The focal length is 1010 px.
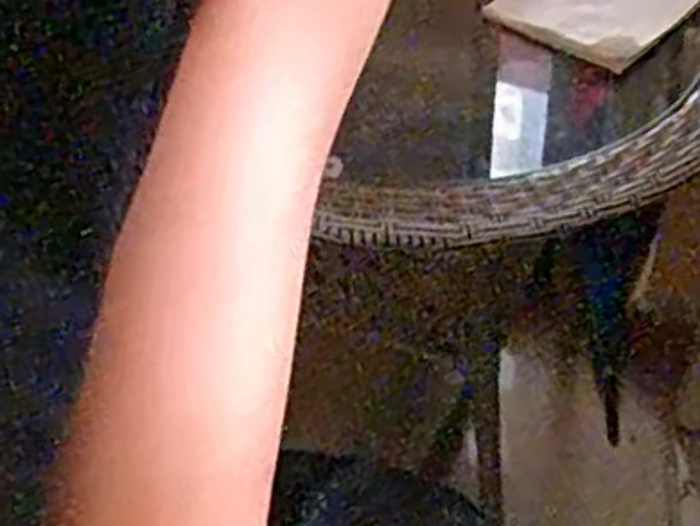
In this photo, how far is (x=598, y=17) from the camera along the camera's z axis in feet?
2.392

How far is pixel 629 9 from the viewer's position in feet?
2.406

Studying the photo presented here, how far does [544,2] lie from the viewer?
0.756 m

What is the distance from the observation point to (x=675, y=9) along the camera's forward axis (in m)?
0.751

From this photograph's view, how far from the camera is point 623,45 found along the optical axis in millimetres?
711

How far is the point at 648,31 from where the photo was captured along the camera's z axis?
2.334ft

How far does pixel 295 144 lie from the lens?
0.233 metres
